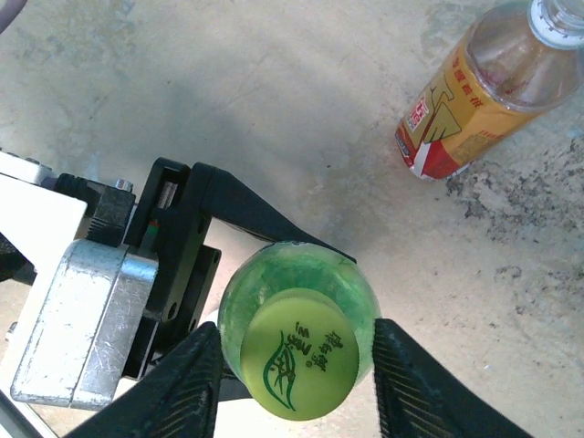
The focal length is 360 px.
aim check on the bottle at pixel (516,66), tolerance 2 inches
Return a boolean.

false

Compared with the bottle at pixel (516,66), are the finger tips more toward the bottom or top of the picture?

bottom

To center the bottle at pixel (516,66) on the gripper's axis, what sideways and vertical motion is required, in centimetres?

right 10.8 centimetres, up 5.8 centimetres

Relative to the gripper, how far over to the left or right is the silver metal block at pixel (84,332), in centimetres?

left 5.4 centimetres

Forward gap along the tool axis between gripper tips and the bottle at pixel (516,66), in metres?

0.122 metres

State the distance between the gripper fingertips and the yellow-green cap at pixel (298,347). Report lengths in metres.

0.007 metres

